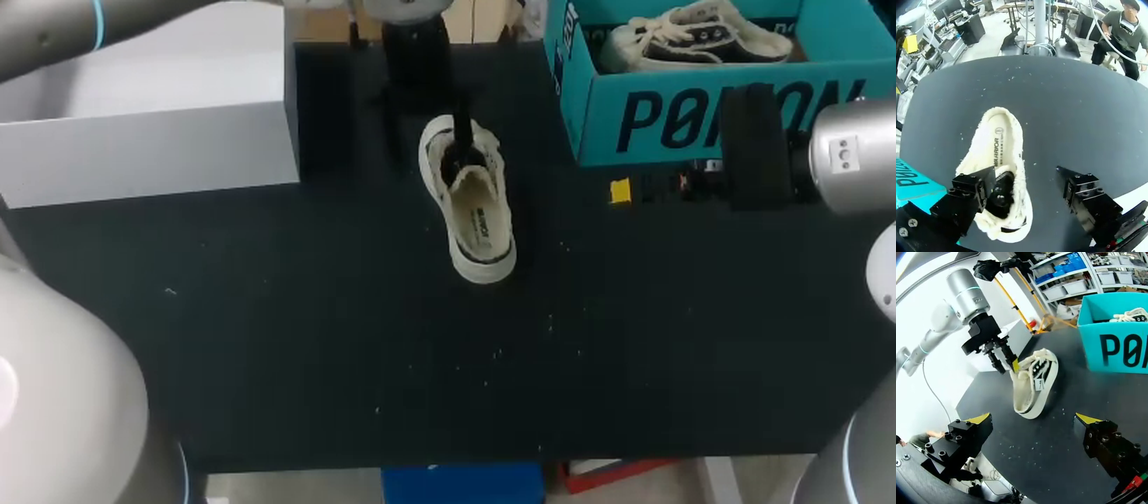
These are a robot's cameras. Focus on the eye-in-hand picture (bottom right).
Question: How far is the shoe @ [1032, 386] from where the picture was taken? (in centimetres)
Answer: Depth: 30.2 cm.

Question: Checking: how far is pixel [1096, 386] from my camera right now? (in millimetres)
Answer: Its depth is about 249 mm.

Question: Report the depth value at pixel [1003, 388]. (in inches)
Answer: Approximately 19.5 in.

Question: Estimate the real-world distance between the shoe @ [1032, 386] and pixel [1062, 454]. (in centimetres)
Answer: Around 19.5 cm, point to point.

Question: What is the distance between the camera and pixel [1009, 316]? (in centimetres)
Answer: Pixel [1009, 316] sits about 184.9 cm away.

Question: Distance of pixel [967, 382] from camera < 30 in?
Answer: No

